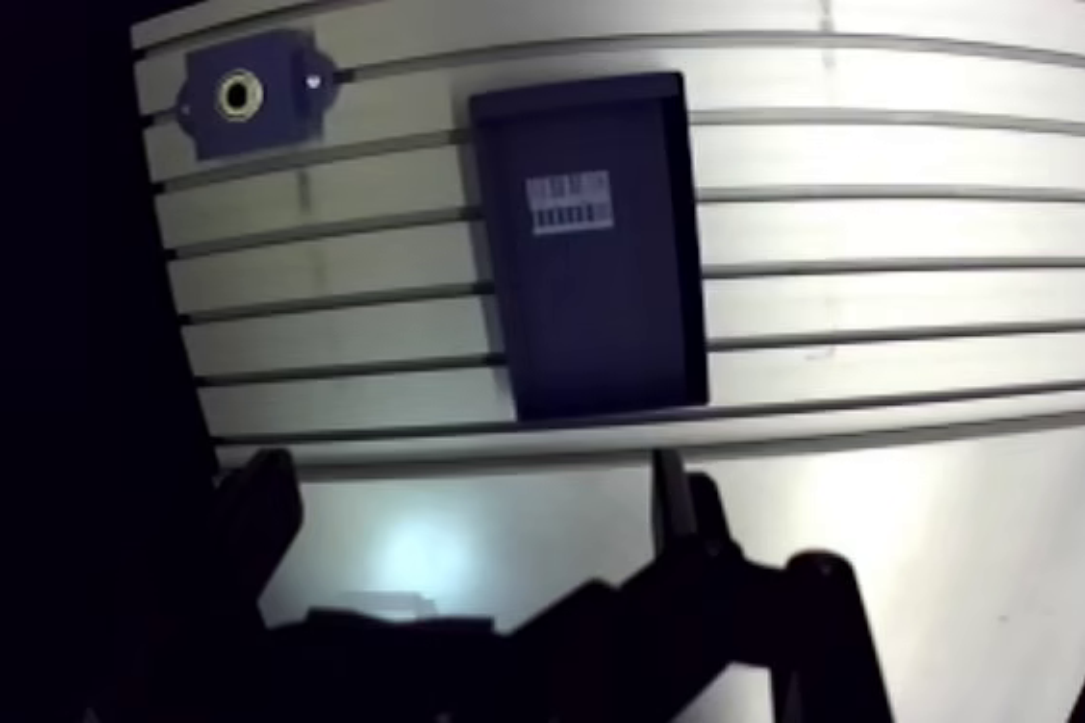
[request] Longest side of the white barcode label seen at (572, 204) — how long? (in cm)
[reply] Approximately 5.0 cm
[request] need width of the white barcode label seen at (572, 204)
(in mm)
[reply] Approximately 35 mm
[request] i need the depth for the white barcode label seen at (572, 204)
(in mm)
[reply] Approximately 447 mm
